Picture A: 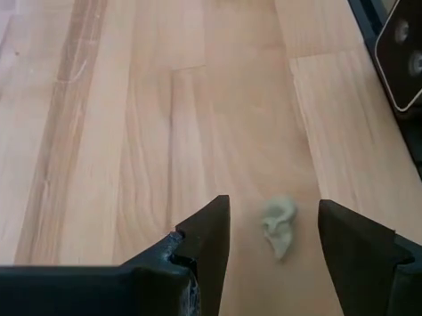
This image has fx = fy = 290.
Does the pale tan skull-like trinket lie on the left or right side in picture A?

right

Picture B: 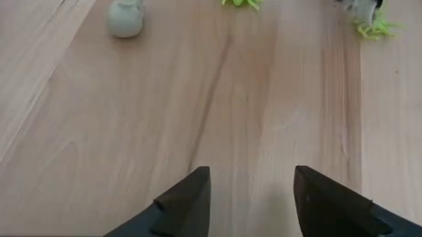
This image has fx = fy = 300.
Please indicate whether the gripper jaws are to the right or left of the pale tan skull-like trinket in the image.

right

